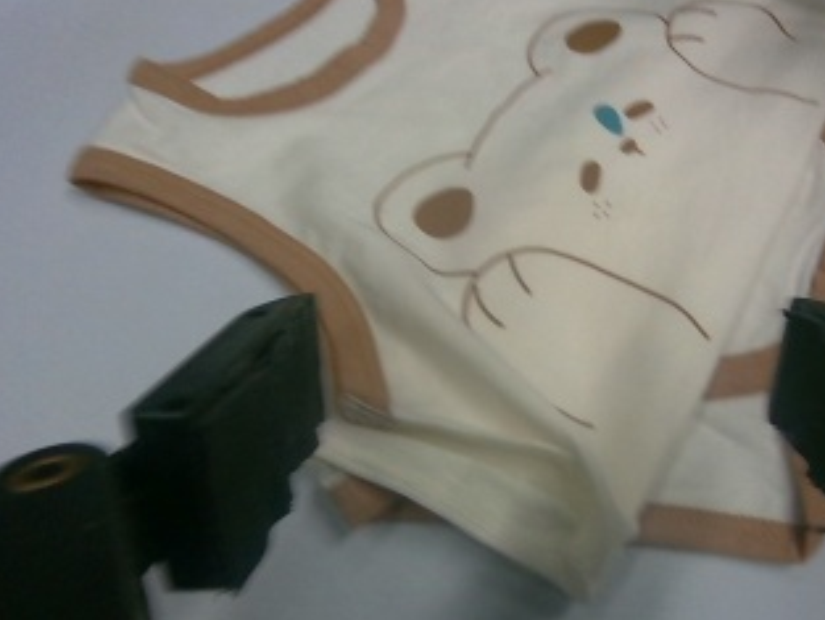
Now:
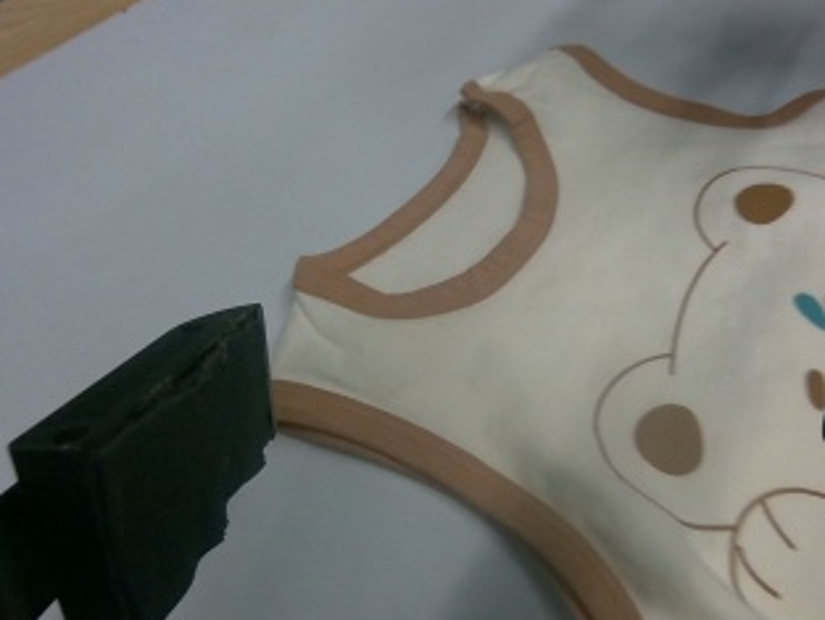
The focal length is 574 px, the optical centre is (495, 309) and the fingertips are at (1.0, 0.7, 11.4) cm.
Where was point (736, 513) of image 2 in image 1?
[481, 262]
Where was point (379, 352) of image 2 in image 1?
[199, 137]
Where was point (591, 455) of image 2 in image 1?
[370, 221]
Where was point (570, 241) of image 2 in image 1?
[403, 63]
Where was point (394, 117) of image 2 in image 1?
out of view
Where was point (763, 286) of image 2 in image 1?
[571, 101]
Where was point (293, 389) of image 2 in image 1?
[105, 155]
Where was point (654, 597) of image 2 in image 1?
[388, 320]
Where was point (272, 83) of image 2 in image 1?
out of view
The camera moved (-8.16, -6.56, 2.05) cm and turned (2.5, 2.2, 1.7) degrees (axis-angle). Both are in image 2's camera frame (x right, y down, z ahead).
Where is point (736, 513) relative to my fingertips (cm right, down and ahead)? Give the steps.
Same point in image 1: (481, 262)
Lens distortion: small
With the camera's turn undone = (481, 262) rotated by (-2.5, -2.2, -1.7) degrees = (458, 288)
Disparity in x = 458 - 736 = -278 px
Pixels from centre = 458 - 495 = -37 px
Depth = (focal length * move right - pixels from centre * move ahead) / disparity = (574 * (-8.16) - (-37) * 2.05) / (-278) = (-4683.84 - (-75.85)) / (-278) = -4607.99 / (-278) = 16.6 cm
Right of the camera = (x - centre x) * depth / focal length = (736 - 495) * 16.6 / 574 = 7.0 cm
Down from the camera = (y - centre y) * depth / focal length = (513 - 309) * 16.6 / 574 = 5.9 cm
Offset = (right, down, depth) - fingertips = (7.0, 5.9, 16.6) - (1.0, 0.7, 11.4) = (6.0, 5.2, 5.2) cm
Would the fingertips close on that exact spot? no
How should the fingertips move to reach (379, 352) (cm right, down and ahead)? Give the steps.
Same point in image 1: (199, 137)
Lens distortion: small
With the camera's turn undone = (199, 137) rotated by (-2.5, -2.2, -1.7) degrees = (170, 170)
Disparity in x = 170 - 379 = -209 px
Pixels from centre = 170 - 495 = -325 px
Depth = (focal length * move right - pixels from centre * move ahead) / disparity = (574 * (-8.16) - (-325) * 2.05) / (-209) = (-4683.84 - (-666.25)) / (-209) = -4017.59 / (-209) = 19.2 cm
Right of the camera = (x - centre x) * depth / focal length = (379 - 495) * 19.2 / 574 = -3.9 cm
Down from the camera = (y - centre y) * depth / focal length = (352 - 309) * 19.2 / 574 = 1.4 cm
Offset = (right, down, depth) - fingertips = (-3.9, 1.4, 19.2) - (1.0, 0.7, 11.4) = (-4.9, 0.7, 7.8) cm
Would the fingertips close on that exact spot? no
